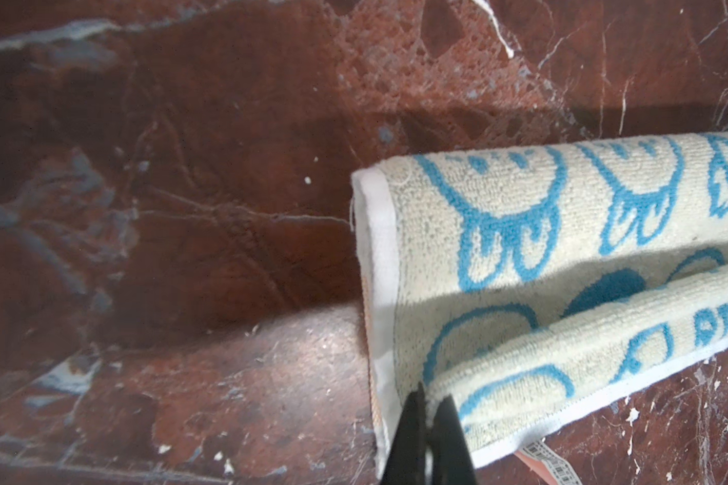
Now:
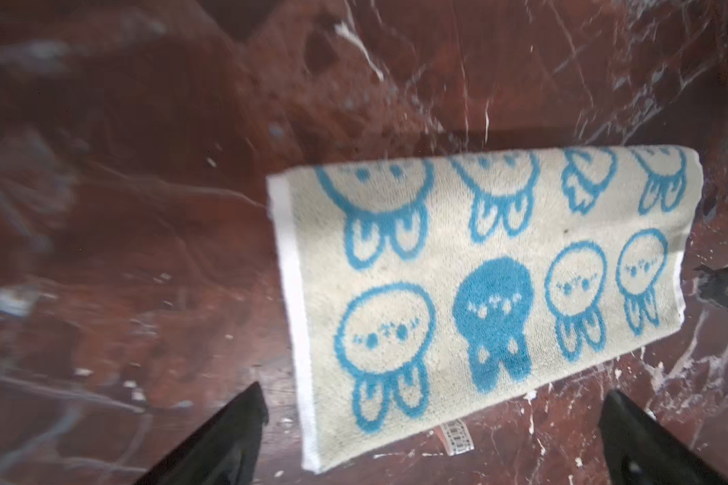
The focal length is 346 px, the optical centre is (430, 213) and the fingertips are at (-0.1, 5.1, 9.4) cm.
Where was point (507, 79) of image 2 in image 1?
[650, 52]
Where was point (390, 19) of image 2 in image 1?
out of view
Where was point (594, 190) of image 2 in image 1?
out of view
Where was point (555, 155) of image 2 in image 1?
[699, 143]
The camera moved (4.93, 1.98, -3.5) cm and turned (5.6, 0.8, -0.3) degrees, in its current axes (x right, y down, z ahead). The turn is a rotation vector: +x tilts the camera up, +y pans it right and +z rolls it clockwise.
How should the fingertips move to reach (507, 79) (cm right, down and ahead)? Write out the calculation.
In image 1: (650, 52)
Lens distortion: small
With the camera's turn undone = (650, 52) rotated by (-5.6, -0.8, 0.3) degrees = (636, 94)
Shift in x = 636 - 507 = 129 px
Pixels from centre = 636 - 430 = 206 px
Depth = (focal length * move right - pixels from centre * move ahead) / shift = (346 * 4.93 - 206 * (-3.5)) / 129 = (1705.78 - (-721)) / 129 = 2426.78 / 129 = 18.8 cm
Right of the camera: about 4.2 cm
Down from the camera: about -6.9 cm
Offset = (right, down, depth) - fingertips = (4.2, -6.9, 18.8) - (-0.1, 5.1, 9.4) = (4.3, -12.0, 9.4) cm
Between the fingers? no
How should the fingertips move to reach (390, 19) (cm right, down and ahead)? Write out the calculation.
In image 1: out of view, so can't triangulate
Estimated depth: about 15.8 cm
Right of the camera: about -1.8 cm
Down from the camera: about -8.3 cm
Offset = (right, down, depth) - fingertips = (-1.8, -8.3, 15.8) - (-0.1, 5.1, 9.4) = (-1.7, -13.4, 6.4) cm
Between the fingers? no
